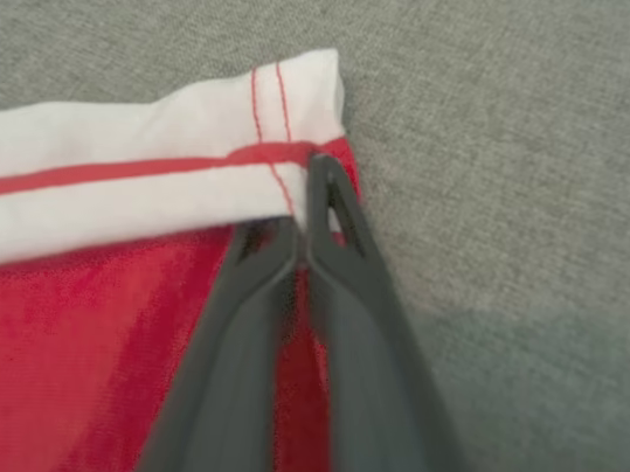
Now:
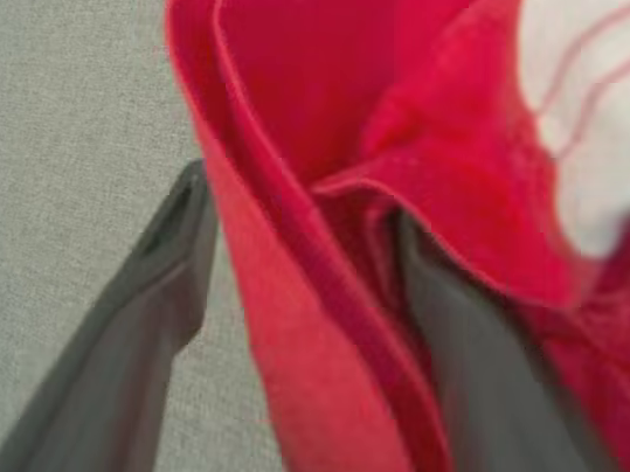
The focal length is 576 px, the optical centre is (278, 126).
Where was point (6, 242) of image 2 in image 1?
out of view
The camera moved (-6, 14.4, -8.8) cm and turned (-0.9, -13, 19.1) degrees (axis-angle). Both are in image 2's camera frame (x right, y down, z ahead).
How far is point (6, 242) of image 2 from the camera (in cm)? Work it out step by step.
Same point in image 1: out of view, so can't triangulate
Depth ~ 25.2 cm
